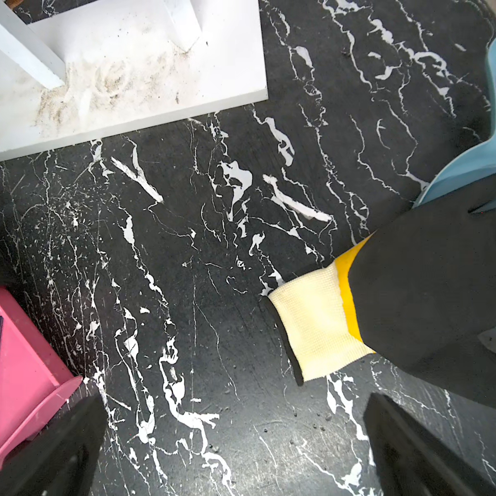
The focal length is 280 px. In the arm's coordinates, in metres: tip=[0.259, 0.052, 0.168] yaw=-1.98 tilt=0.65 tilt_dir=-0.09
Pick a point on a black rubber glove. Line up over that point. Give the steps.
Black rubber glove: at (459, 269)
Spot straight below the gripper: (278, 339)
Error right in the picture ~ 0.132 m
Error up in the picture ~ 0.055 m
Picture right, in the arm's axes = (cos(yaw), sin(yaw)) = (cos(-1.98), sin(-1.98)) = (-0.398, -0.917)
Picture up, in the arm's axes = (-sin(yaw), cos(yaw)) = (0.917, -0.398)
Move = error right * picture right + error up * picture up = 0.132 * (-0.398, -0.917) + 0.055 * (0.917, -0.398) = (-0.002, -0.143) m
Target = tip + move = (0.259, 0.052) + (-0.002, -0.143) = (0.257, -0.091) m
Distance to move = sqrt((-0.002)**2 + (-0.143)**2) = 0.143 m
Lined up to begin with (within 0.02 m)? 0.143 >= 0.02, so no
